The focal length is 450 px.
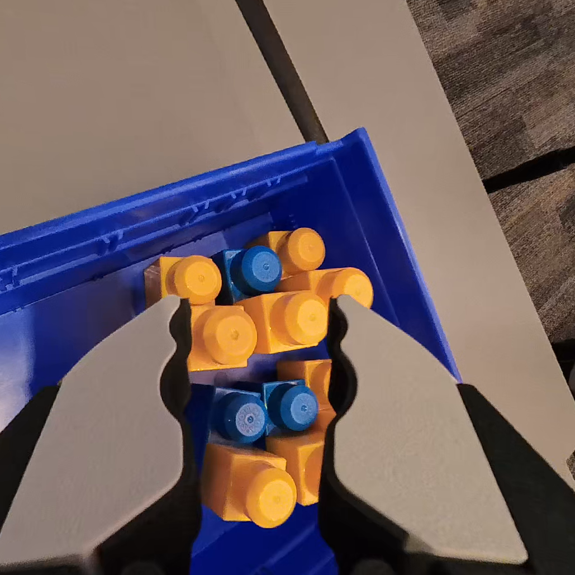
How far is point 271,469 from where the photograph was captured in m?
0.204

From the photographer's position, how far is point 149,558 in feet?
0.214

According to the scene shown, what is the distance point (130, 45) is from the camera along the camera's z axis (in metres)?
0.302

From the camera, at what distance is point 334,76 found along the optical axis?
0.389 m

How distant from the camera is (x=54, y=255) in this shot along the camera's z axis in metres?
0.189

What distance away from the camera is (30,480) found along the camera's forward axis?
0.068 meters

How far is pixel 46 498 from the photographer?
2.56 inches

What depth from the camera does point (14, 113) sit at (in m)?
0.260
